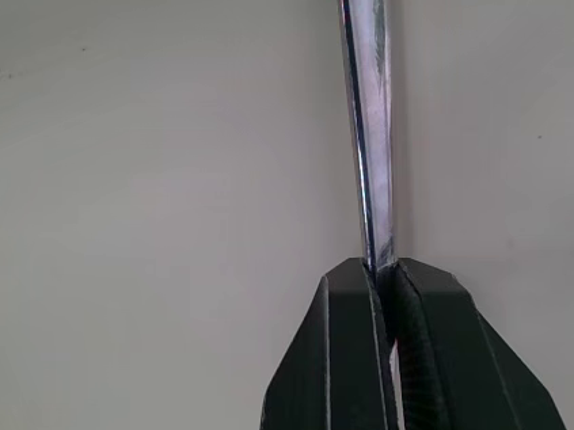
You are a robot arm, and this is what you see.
How far away from the viewer does point (386,134) sit, in mm?
96 millimeters
Find the depth of the point near (360,82). Measure in mm.
95 millimeters
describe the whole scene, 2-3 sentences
A long, narrow, shiny silver metal piece runs down from the top edge to a pair of dark gripper fingers at the bottom. The background is a plain pale grey surface with a few tiny dark specks. Only part of the metal piece is in view, so it's not clear what the whole object is.
how far the point near (360,82) from point (456,27)
Measure in mm.
20 millimeters
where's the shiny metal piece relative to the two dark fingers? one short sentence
The lower end of the shiny metal piece is between the tips of the two dark fingers.
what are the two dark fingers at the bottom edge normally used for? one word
Gripping
